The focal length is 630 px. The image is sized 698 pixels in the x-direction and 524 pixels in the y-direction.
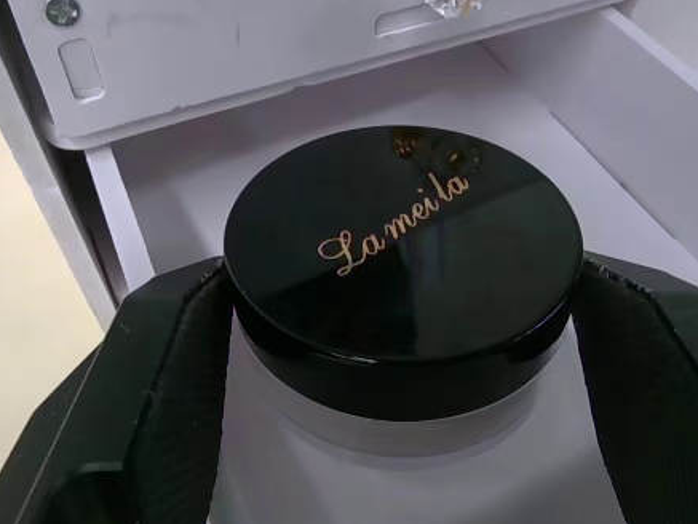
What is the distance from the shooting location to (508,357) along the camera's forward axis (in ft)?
0.262

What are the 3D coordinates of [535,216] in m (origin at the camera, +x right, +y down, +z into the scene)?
(0.027, -0.007, 0.093)

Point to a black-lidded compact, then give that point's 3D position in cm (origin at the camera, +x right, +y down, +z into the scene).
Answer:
(403, 262), at (0.7, 0.0, 8.7)

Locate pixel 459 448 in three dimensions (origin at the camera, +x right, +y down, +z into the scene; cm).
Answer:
(1.6, 2.7, 9.5)

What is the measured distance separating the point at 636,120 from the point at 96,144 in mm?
128

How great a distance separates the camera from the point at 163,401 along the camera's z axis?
0.063 meters

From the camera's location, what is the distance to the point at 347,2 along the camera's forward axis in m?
0.117

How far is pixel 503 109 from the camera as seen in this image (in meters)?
0.180

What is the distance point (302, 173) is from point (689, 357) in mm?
59

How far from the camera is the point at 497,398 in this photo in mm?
87

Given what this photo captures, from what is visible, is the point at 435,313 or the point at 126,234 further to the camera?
the point at 126,234

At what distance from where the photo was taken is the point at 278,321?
82mm

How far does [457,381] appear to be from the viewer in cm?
8.0

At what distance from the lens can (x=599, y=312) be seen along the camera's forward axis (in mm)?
87

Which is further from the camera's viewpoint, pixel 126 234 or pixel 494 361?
pixel 126 234

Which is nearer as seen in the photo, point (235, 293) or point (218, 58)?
point (235, 293)

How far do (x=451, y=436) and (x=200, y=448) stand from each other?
35 mm

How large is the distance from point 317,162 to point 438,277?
0.029 metres
